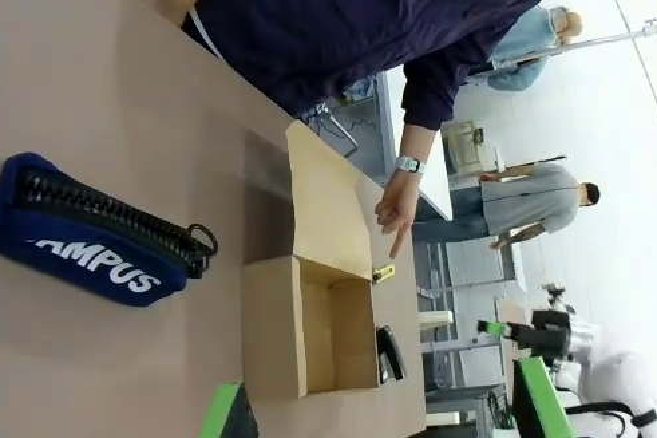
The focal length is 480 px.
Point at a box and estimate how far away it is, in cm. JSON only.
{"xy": [324, 342], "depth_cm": 80.6}
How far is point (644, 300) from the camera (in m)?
3.574
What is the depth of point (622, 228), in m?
3.792
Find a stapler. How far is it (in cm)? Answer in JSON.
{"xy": [392, 366], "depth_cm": 99.5}
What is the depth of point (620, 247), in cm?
377.0
